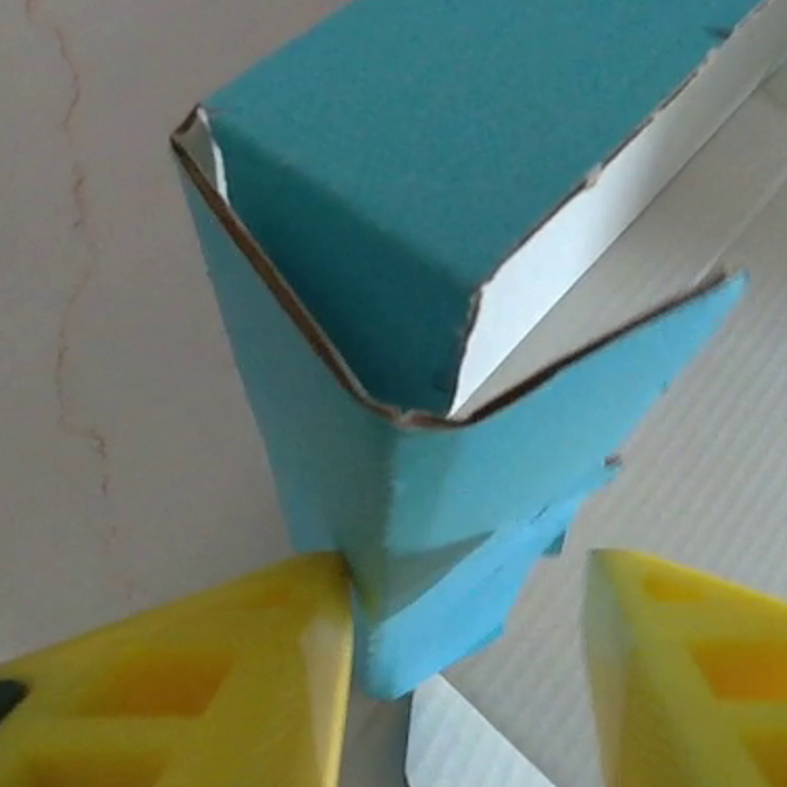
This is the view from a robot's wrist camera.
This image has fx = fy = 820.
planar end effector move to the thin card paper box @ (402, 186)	Left by 0.005 m and up by 0.054 m.
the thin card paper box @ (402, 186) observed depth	0.055 m.
